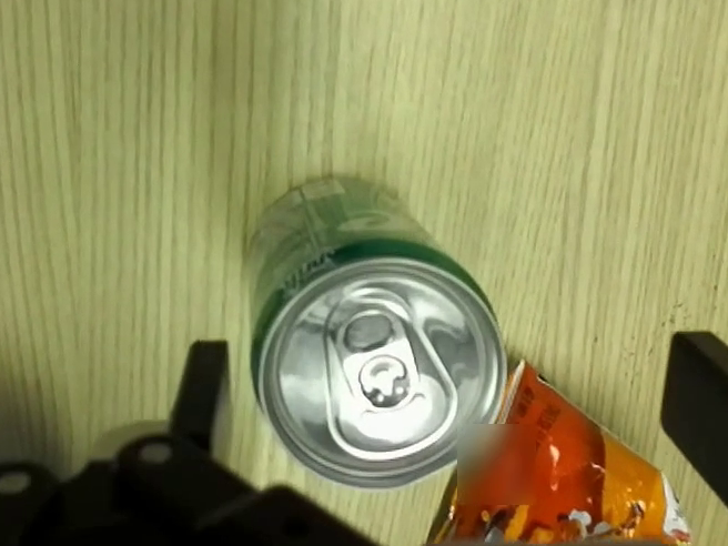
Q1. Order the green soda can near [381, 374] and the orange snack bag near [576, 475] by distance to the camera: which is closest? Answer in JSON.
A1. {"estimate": "green soda can"}

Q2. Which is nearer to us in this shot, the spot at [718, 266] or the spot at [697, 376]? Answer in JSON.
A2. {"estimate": "spot at [697, 376]"}

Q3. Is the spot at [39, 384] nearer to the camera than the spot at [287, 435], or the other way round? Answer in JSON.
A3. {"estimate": "spot at [287, 435]"}

